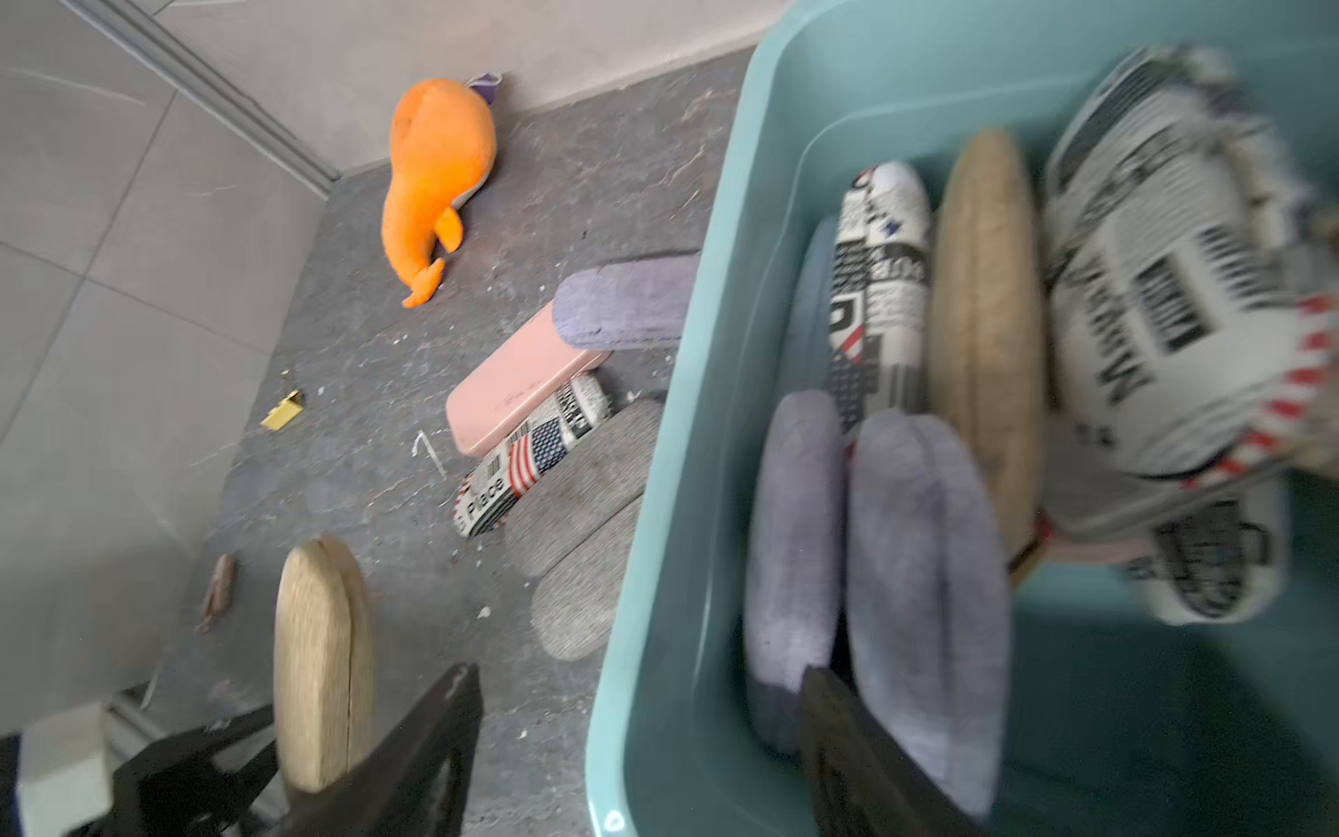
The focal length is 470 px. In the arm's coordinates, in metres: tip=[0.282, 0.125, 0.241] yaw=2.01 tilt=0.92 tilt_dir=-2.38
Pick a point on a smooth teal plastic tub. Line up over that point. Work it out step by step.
Smooth teal plastic tub: pixel (1174, 730)
Where the gripper would land: (751, 656)
Error right in the picture ≈ 0.166 m
Error up in the picture ≈ -0.028 m
Picture right, in the arm's axes = (cos(yaw), sin(yaw)) = (cos(2.01), sin(2.01)) = (-0.425, 0.905)
Picture up, in the arm's axes = (-sin(yaw), cos(yaw)) = (-0.905, -0.425)
Move = error right × picture right + error up × picture up = 0.166 × (-0.425, 0.905) + (-0.028) × (-0.905, -0.425) = (-0.045, 0.162) m
New position = tip + move = (0.282, 0.125) + (-0.045, 0.162) = (0.237, 0.287) m
Length of the move = √((-0.045)² + 0.162²) = 0.168 m
Lined up before moving (within 0.02 m)? 0.168 ≥ 0.02, so no
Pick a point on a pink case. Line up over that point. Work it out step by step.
Pink case: pixel (532, 364)
Where the gripper would land: (751, 656)
Error right in the picture ≈ -0.187 m
Error up in the picture ≈ 0.205 m
Picture right, in the arm's axes = (cos(yaw), sin(yaw)) = (cos(2.01), sin(2.01)) = (-0.425, 0.905)
Picture up, in the arm's axes = (-sin(yaw), cos(yaw)) = (-0.905, -0.425)
Move = error right × picture right + error up × picture up = -0.187 × (-0.425, 0.905) + 0.205 × (-0.905, -0.425) = (-0.106, -0.256) m
New position = tip + move = (0.282, 0.125) + (-0.106, -0.256) = (0.176, -0.131) m
Length of the move = √((-0.106)² + (-0.256)²) = 0.277 m
Lined up before moving (within 0.02 m)? 0.277 ≥ 0.02, so no
